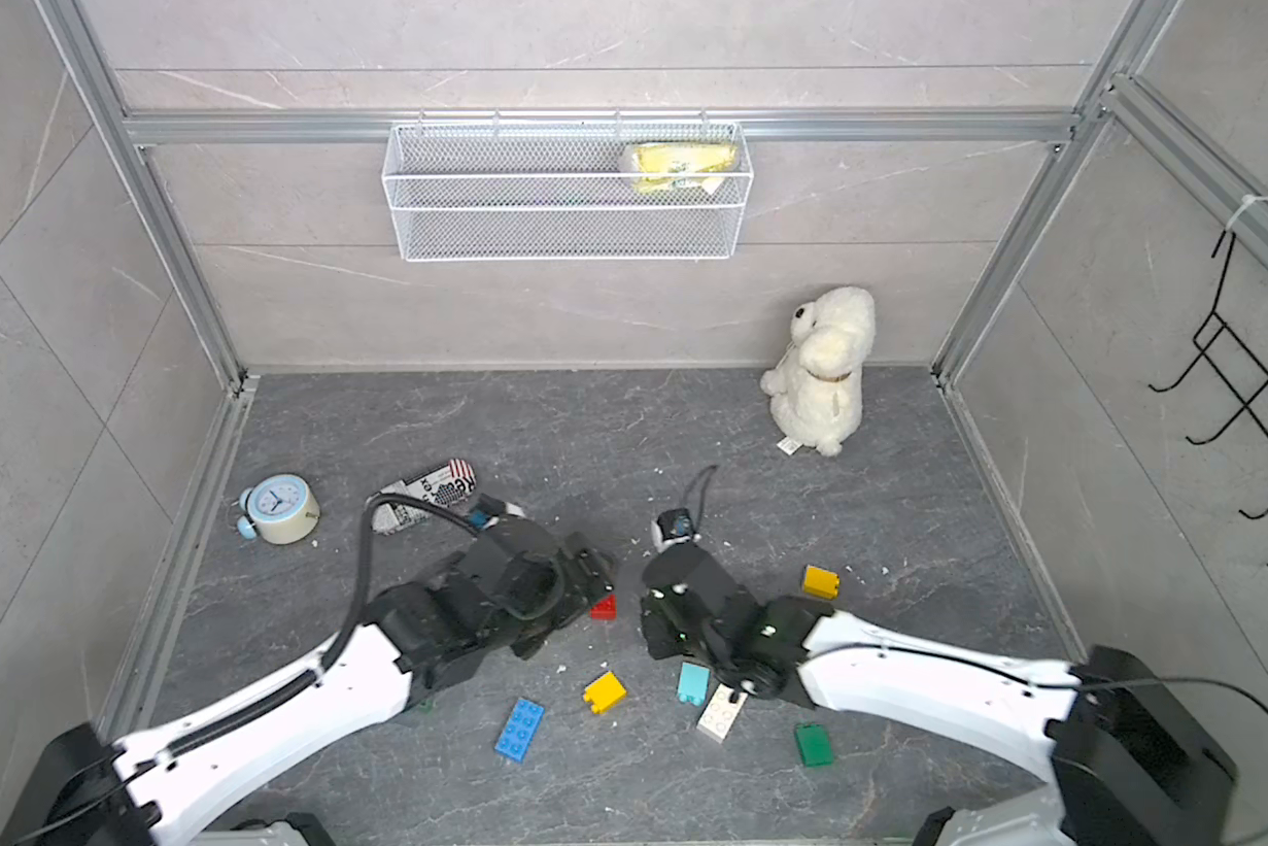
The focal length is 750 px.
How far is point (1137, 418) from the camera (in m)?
0.89
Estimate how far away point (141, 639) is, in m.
0.99
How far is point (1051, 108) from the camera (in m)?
0.94
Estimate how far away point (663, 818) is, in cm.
80.7
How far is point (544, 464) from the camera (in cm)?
110.8
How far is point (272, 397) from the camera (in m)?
1.20
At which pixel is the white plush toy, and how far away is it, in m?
(813, 396), 1.073 m
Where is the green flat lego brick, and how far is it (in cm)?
(816, 747), 84.3 cm
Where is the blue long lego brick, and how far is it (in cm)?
(520, 728), 85.4 cm
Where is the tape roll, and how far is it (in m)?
(281, 508), 1.012 m
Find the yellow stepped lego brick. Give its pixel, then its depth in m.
(606, 691), 0.886 m
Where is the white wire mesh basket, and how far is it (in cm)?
(632, 191), 91.4 cm
